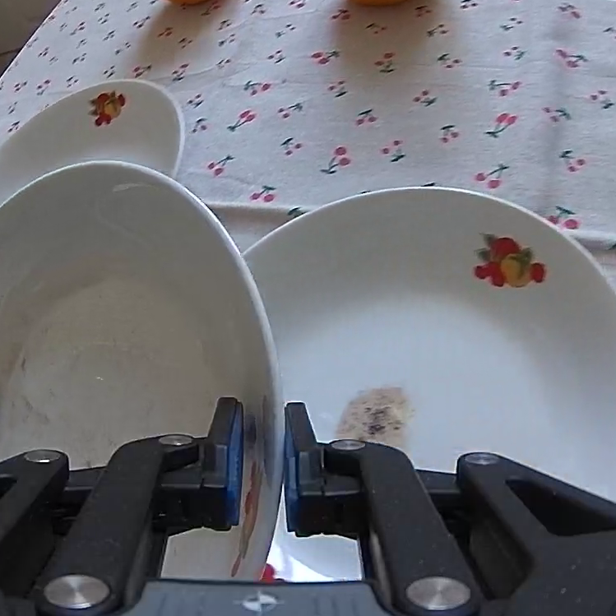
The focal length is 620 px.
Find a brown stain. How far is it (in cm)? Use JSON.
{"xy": [377, 415], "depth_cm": 22.9}
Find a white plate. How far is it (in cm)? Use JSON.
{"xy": [117, 118], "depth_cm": 38.7}
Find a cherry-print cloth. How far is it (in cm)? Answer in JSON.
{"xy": [533, 81], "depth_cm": 28.7}
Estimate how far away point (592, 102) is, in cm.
27.3
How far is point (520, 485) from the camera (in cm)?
8.1
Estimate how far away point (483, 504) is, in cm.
7.7
